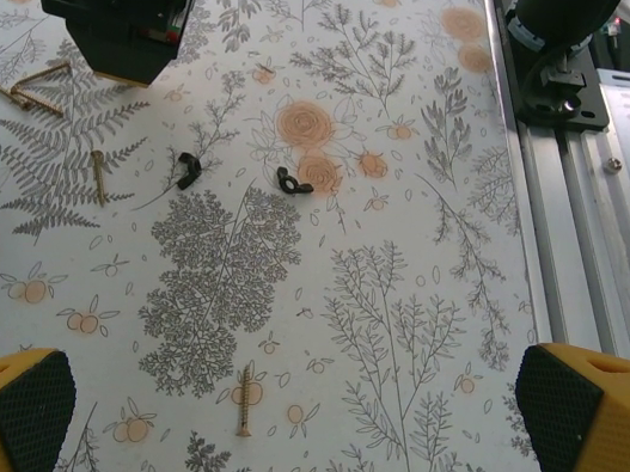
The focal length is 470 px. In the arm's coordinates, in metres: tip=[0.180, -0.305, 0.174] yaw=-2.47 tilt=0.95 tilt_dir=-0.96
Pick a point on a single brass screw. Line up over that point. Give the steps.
Single brass screw: pixel (245, 400)
Going straight down, the gripper lands at: (271, 421)
Offset right in the image ≈ -0.013 m
Offset up in the image ≈ 0.011 m
Image right, in the arm's axes = (cos(yaw), sin(yaw)) = (cos(-2.47), sin(-2.47)) = (-0.783, -0.622)
Image up, in the arm's axes = (-sin(yaw), cos(yaw)) = (0.622, -0.783)
Move = offset right × image right + offset up × image up = -0.013 × (-0.783, -0.622) + 0.011 × (0.622, -0.783) = (0.017, -0.001) m
New position = tip + move = (0.180, -0.305) + (0.017, -0.001) = (0.197, -0.306) m
Length of the move = √(0.017² + (-0.001)²) = 0.017 m
Lined up already (within 0.02 m)? 0.017 < 0.02, so yes
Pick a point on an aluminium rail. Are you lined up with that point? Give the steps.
Aluminium rail: pixel (554, 207)
Going straight down, the gripper lands at: (271, 421)
Offset right in the image ≈ 0.193 m
Offset up in the image ≈ 0.133 m
Image right, in the arm's axes = (cos(yaw), sin(yaw)) = (cos(-2.47), sin(-2.47)) = (-0.783, -0.622)
Image up, in the arm's axes = (-sin(yaw), cos(yaw)) = (0.622, -0.783)
Move = offset right × image right + offset up × image up = 0.193 × (-0.783, -0.622) + 0.133 × (0.622, -0.783) = (-0.068, -0.224) m
New position = tip + move = (0.180, -0.305) + (-0.068, -0.224) = (0.112, -0.529) m
Length of the move = √((-0.068)² + (-0.224)²) = 0.234 m
Lined up (within 0.02 m)? 0.234 ≥ 0.02, so no
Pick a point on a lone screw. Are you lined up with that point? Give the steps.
Lone screw: pixel (98, 173)
Going straight down, the gripper lands at: (271, 421)
Offset right in the image ≈ -0.111 m
Offset up in the image ≈ 0.142 m
Image right, in the arm's axes = (cos(yaw), sin(yaw)) = (cos(-2.47), sin(-2.47)) = (-0.783, -0.622)
Image up, in the arm's axes = (-sin(yaw), cos(yaw)) = (0.622, -0.783)
Move = offset right × image right + offset up × image up = -0.111 × (-0.783, -0.622) + 0.142 × (0.622, -0.783) = (0.175, -0.042) m
New position = tip + move = (0.180, -0.305) + (0.175, -0.042) = (0.355, -0.347) m
Length of the move = √(0.175² + (-0.042)²) = 0.180 m
Lined up (within 0.02 m)? 0.180 ≥ 0.02, so no
